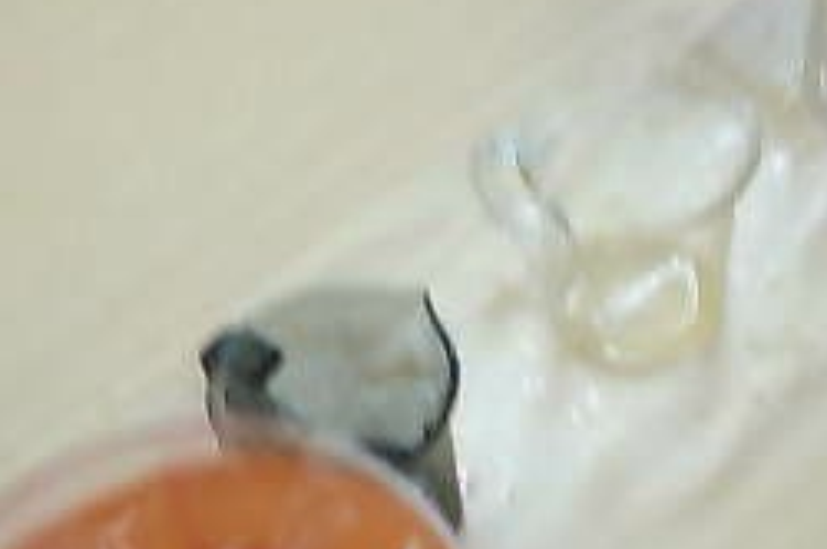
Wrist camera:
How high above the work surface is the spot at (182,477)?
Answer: 193 mm.
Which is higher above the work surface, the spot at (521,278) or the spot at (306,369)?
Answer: The spot at (306,369).
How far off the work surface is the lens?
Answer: 335 mm.
